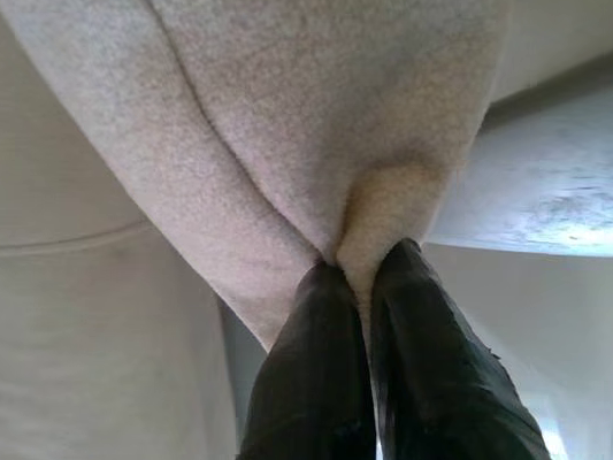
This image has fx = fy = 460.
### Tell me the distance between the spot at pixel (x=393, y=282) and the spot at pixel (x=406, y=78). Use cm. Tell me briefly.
3.2 cm or so.

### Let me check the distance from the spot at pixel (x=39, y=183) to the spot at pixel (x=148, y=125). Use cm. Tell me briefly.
Somewhere around 21.4 cm.

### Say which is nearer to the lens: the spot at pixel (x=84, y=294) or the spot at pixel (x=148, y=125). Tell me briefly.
The spot at pixel (x=148, y=125) is closer to the camera.

